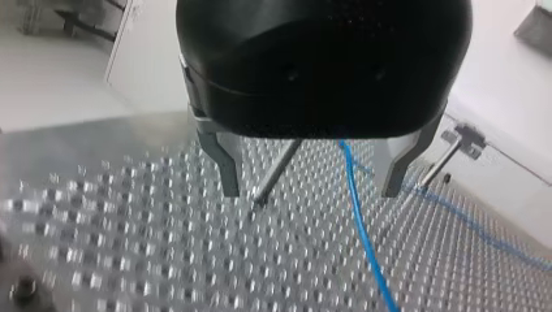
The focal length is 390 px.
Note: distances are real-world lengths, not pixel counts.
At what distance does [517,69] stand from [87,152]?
52.54 inches

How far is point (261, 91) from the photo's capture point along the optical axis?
0.08 m

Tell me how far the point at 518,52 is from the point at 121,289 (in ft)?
4.52

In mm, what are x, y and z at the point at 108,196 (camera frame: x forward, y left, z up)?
(264, 114, -19)

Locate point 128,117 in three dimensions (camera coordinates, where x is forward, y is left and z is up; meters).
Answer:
(0.349, 0.134, 0.045)

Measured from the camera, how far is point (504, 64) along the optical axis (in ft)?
4.12

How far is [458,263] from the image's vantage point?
1.504ft

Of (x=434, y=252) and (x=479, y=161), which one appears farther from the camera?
(x=479, y=161)

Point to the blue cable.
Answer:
[359, 225]

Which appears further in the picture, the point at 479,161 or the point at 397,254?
the point at 479,161

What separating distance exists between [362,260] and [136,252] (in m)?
0.20

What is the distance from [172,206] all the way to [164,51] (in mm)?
1390

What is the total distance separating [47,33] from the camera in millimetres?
1843

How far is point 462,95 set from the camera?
52.18 inches

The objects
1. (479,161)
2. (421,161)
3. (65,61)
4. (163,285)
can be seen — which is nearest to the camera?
(163,285)

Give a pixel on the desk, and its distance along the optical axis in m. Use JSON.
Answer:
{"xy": [117, 254], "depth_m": 0.232}

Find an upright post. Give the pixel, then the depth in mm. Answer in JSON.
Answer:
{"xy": [276, 170], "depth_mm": 337}

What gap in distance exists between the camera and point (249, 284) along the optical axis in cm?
26.7

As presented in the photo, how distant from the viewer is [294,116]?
8.7 cm

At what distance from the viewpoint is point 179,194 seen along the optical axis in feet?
0.99
